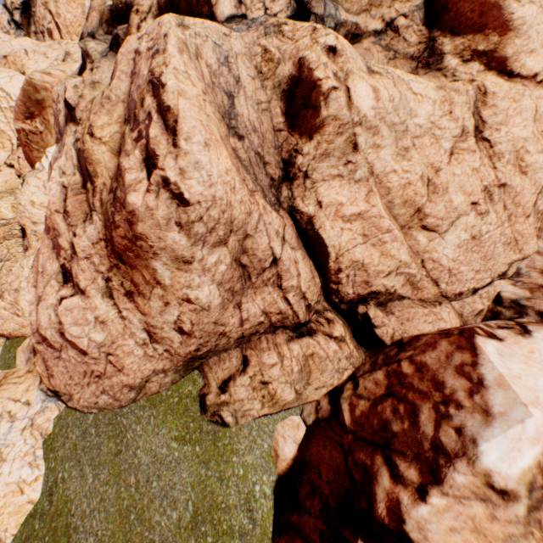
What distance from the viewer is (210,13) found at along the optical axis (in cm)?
509

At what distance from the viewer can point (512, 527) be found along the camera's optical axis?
9.15 ft

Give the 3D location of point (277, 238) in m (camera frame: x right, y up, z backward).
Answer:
(0.10, 0.57, -4.74)

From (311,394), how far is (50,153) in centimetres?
954

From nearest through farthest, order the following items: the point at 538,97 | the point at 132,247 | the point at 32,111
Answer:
the point at 132,247 → the point at 538,97 → the point at 32,111

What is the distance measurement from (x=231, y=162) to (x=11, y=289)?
7335 millimetres

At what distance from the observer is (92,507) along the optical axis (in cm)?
509

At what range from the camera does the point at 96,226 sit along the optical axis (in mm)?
4812

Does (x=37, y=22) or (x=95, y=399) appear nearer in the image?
(x=95, y=399)

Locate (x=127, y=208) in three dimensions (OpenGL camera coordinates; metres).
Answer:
(-2.12, 0.93, -4.01)

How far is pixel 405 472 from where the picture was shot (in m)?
3.27

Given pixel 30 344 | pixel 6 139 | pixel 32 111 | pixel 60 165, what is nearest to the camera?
pixel 60 165

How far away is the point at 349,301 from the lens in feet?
17.8

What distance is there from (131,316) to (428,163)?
6093 millimetres

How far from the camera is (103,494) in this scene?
5094 millimetres

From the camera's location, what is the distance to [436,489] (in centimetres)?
303

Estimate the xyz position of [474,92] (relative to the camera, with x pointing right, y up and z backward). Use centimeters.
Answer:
(366, 323, -489)

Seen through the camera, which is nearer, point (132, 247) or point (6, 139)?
point (132, 247)

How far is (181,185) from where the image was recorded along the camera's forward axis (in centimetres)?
373

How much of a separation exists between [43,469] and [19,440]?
2.85 ft

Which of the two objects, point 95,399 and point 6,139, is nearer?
point 95,399

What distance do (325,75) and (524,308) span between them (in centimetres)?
535

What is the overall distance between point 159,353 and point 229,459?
2.30 m
